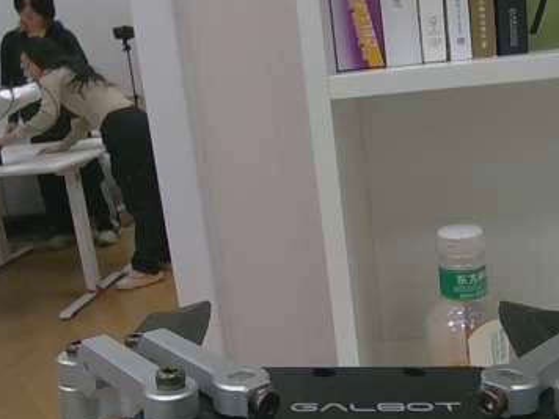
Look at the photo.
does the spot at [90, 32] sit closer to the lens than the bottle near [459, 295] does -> No
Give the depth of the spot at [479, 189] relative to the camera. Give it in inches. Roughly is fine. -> 28in
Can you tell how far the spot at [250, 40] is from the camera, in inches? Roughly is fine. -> 29in
